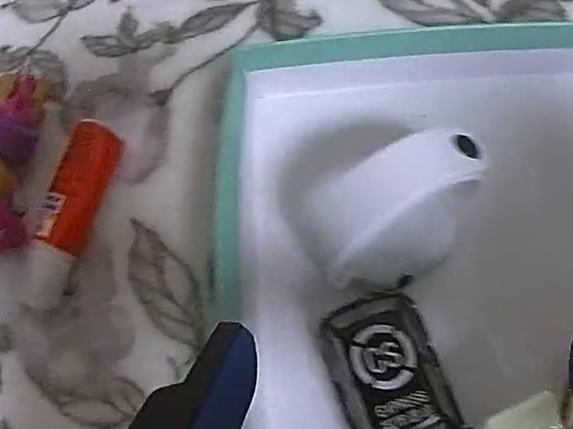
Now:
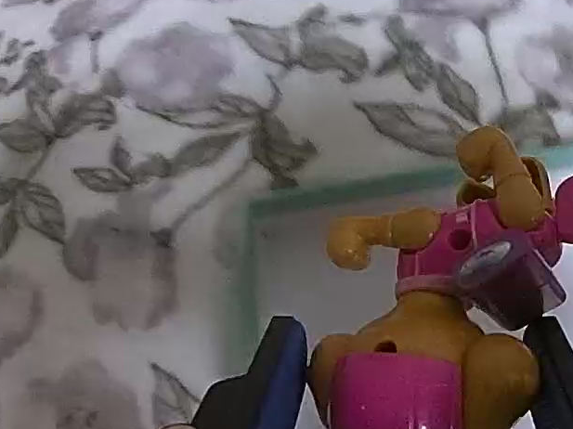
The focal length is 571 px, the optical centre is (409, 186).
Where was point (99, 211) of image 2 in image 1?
[102, 74]
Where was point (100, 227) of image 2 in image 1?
[100, 89]
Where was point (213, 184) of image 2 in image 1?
[216, 48]
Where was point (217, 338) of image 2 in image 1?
[201, 192]
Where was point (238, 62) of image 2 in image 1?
out of view
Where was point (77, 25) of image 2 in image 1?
out of view
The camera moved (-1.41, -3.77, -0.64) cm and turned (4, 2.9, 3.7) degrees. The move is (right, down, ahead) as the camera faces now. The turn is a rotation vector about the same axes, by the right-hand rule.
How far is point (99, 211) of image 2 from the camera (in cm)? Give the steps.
In image 1: (102, 74)
Lens distortion: too large to triangulate
Depth by eye ≈ 23.4 cm
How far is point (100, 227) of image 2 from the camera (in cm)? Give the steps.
In image 1: (100, 89)
Lens distortion: too large to triangulate
Depth by eye ≈ 23.0 cm
